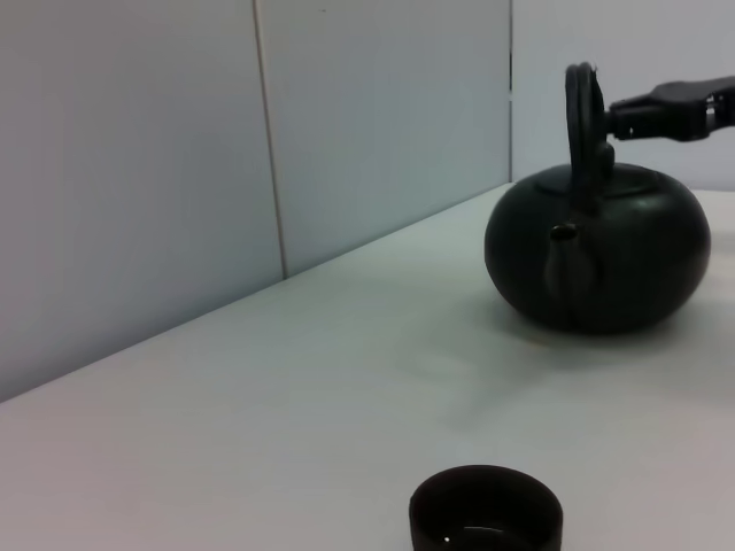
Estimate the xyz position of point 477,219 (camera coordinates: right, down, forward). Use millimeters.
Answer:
(119, -60, 711)

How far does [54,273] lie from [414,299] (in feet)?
0.791

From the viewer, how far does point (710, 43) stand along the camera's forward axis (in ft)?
2.247

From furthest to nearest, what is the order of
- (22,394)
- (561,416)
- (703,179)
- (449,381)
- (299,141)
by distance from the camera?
(703,179)
(299,141)
(22,394)
(449,381)
(561,416)

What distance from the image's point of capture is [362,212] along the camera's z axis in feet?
2.118

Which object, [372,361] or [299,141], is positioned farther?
[299,141]

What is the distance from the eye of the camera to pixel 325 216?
1.995 feet

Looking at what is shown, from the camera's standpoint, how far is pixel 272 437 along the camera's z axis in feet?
1.137

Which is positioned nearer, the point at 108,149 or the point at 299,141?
the point at 108,149

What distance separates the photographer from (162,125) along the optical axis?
0.468 meters

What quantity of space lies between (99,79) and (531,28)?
518 millimetres

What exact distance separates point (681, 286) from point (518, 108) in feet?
1.551

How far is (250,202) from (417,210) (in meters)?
0.226

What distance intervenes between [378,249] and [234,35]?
8.98 inches

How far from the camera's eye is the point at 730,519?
26.4 centimetres

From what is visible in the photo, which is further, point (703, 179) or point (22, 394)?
point (703, 179)

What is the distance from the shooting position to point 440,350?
0.426 meters

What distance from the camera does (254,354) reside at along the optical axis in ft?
1.454

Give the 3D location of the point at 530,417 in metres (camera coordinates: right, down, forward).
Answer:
(0.084, 0.068, 0.345)

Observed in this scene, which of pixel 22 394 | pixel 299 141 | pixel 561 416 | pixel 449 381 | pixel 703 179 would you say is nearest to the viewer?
pixel 561 416

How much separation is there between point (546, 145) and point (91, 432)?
2.030 ft

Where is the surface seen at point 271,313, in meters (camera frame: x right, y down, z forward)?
(-0.064, 0.026, 0.509)

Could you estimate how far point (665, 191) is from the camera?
38.9 centimetres
